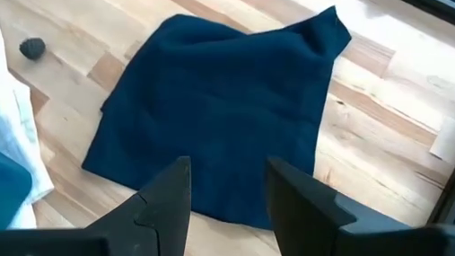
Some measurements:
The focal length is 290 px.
How far apart are the jaw tips and the navy cloth at [216, 100]? Roughly is fine.
Approximately 0.20 m.
